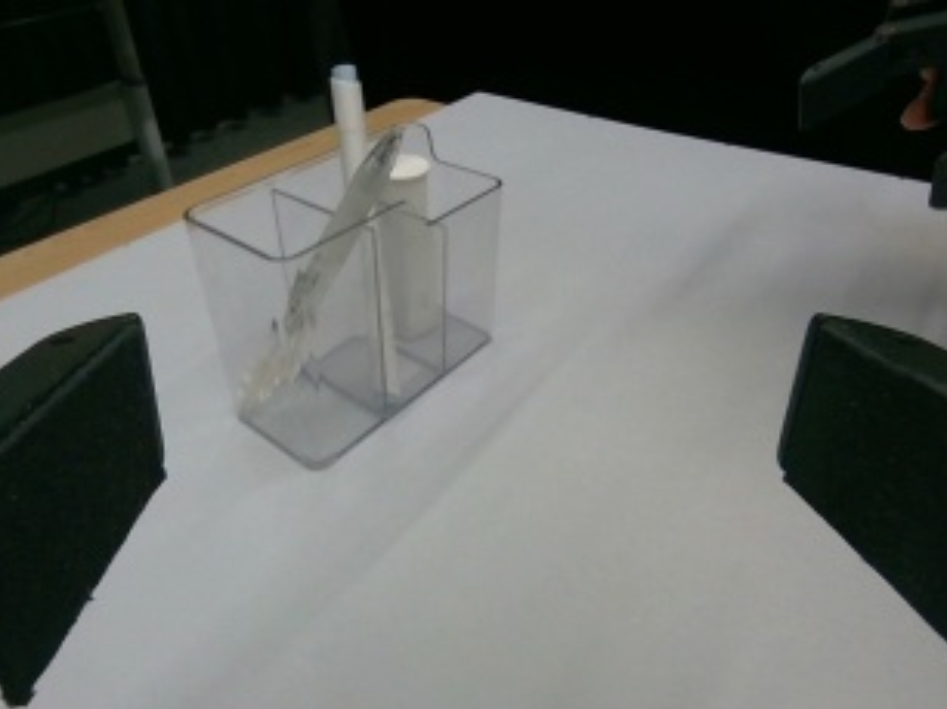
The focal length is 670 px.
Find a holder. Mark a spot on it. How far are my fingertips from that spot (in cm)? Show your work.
Where the fingertips would meet: at (480, 384), depth ≈ 11.2 cm
Holder: at (403, 317), depth ≈ 28.5 cm
Forward = object depth - fingertip depth = 28.5 - 11.2 = 17.3 cm
Right of the fingertips ≈ -1.7 cm
Down from the fingertips ≈ -2.5 cm
Straight-line distance = √(forward² + right² + down²) = √(17.3² + (-1.7)² + (-2.5)²) = 17.6 cm
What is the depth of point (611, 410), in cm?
31.0
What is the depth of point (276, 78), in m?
2.635
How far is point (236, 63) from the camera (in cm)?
247.0
